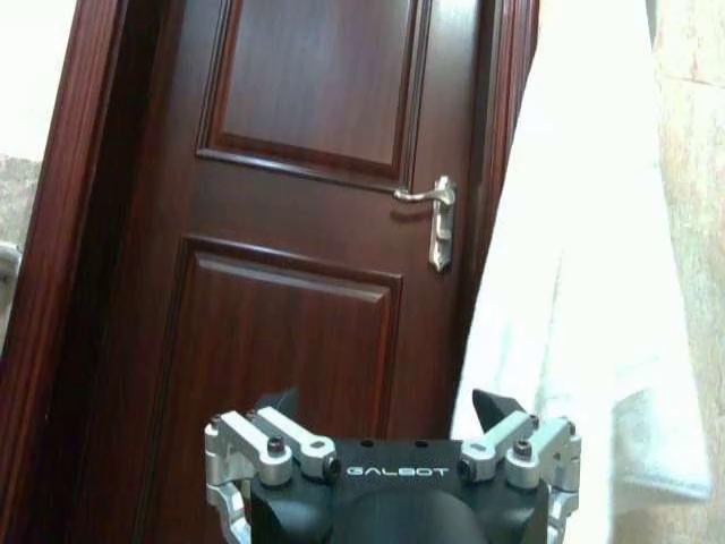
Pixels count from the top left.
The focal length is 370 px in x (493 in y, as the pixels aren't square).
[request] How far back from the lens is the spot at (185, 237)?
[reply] About 71.4 cm from the camera.
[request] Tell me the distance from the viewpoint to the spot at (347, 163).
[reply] 74.1 cm from the camera.
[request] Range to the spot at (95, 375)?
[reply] Roughly 67.4 cm.
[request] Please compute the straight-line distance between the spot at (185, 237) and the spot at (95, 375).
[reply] It's about 24.5 cm.
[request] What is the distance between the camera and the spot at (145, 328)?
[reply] About 69.3 cm.
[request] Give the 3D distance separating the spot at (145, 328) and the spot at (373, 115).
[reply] Approximately 53.9 cm.
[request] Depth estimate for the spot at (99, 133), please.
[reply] 63.4 cm.
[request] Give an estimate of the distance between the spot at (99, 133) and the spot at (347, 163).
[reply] Around 43.6 cm.
